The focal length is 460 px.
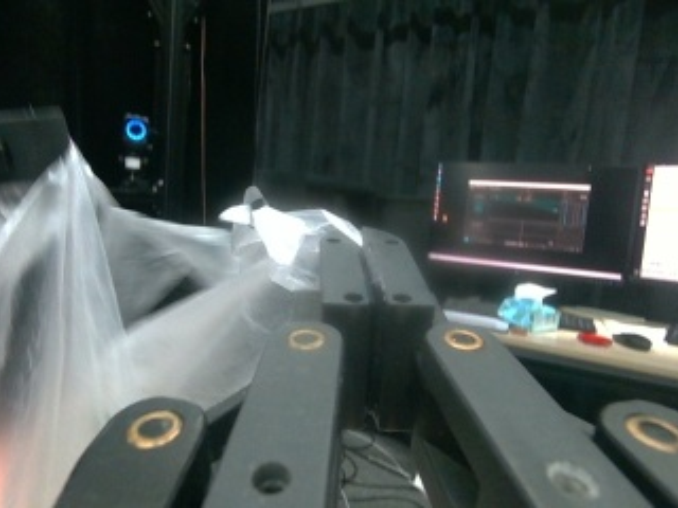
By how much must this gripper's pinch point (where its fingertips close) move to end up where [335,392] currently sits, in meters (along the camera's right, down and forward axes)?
(-0.005, 0.012, -0.051)

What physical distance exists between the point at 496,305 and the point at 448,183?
17.79 inches

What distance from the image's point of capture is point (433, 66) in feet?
6.493

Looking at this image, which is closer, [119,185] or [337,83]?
[119,185]

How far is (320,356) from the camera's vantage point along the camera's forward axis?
6.9 centimetres

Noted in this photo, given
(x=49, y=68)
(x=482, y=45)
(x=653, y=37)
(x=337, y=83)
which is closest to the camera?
(x=49, y=68)

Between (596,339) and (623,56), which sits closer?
(596,339)

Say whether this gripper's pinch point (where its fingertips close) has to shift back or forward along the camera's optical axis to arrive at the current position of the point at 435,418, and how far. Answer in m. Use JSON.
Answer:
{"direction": "back", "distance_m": 0.039}

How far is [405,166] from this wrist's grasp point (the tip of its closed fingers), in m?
2.007

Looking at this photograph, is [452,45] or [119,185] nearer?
[119,185]

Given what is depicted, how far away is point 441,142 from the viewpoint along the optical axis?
1982mm

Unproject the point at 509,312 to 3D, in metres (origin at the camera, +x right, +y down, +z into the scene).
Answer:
(0.471, 0.162, 1.295)

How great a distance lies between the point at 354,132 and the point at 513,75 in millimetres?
711

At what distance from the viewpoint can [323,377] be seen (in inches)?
2.53

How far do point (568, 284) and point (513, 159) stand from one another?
1.821 ft

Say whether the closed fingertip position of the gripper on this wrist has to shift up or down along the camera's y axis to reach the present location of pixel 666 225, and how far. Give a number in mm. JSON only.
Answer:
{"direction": "up", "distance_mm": 86}

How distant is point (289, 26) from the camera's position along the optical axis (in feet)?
7.566

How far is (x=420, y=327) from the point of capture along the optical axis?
0.268ft

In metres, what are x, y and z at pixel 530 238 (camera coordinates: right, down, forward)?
(0.607, -0.051, 1.483)

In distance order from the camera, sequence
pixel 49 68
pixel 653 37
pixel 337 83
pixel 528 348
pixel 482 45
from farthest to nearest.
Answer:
pixel 337 83, pixel 482 45, pixel 653 37, pixel 49 68, pixel 528 348

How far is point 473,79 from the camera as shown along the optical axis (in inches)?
74.87

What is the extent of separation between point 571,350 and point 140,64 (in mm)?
1508

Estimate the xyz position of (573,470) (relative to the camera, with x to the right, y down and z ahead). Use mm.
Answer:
(25, 23, 50)

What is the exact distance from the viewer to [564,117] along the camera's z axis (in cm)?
177.1

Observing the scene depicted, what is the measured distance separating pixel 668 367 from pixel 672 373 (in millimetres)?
35

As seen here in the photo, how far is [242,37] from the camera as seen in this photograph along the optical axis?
5.593 feet

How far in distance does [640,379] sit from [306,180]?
1.085 metres
